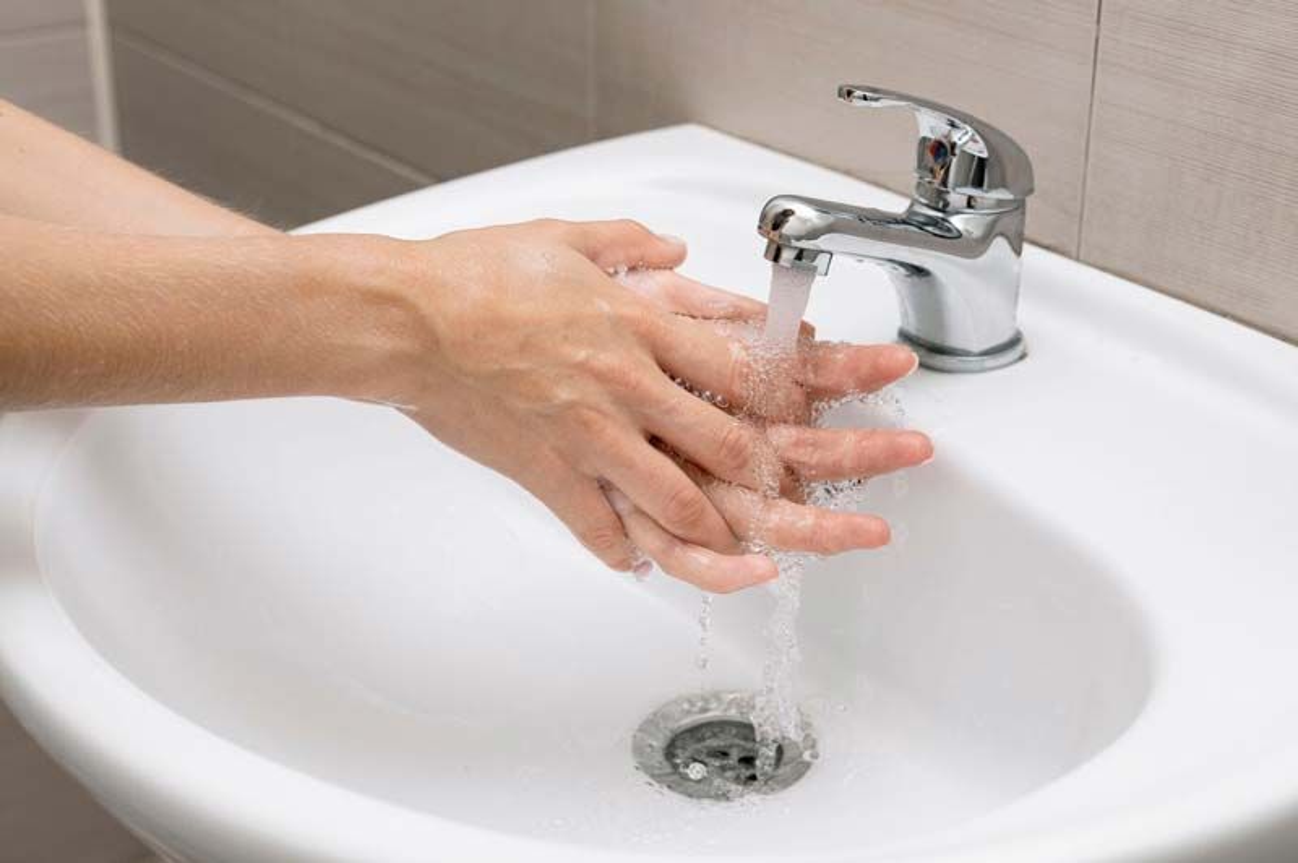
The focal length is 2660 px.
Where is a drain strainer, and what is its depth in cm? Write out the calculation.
Location: (716, 748)
Edges: (633, 737), (812, 761)
Span in pixels = sqrt((812 - 633)^2 + (761 - 737)^2) = 181 px
Physical span: about 6.9 cm
Distance from the camera = focal length * physical span / span in pixels = 2660 * 6.9 / 181 = 101.4 cm
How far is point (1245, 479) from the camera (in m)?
0.94
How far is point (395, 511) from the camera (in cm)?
108.6
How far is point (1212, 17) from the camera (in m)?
0.97
